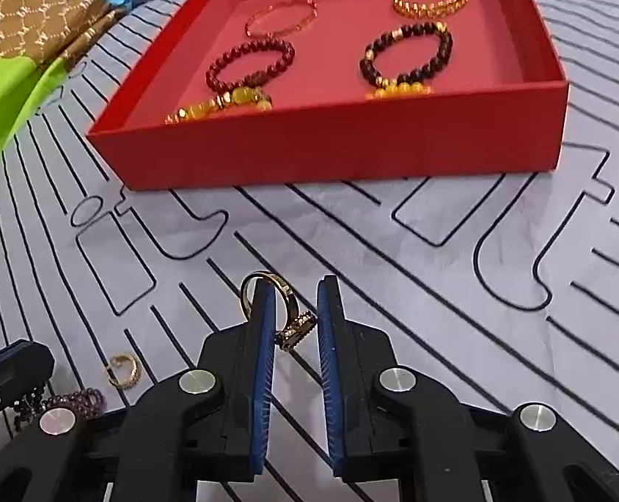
[INFO] the spot at pixel column 326, row 114 camera distance: 18.1cm
[INFO] distant one of the spot at pixel column 502, row 281, the spot at pixel column 226, row 448: the spot at pixel column 502, row 281
[INFO] farther item, the spot at pixel column 416, row 352 vs the spot at pixel column 216, row 304: the spot at pixel column 216, row 304
[INFO] the spot at pixel column 320, row 400 depth: 16.8cm
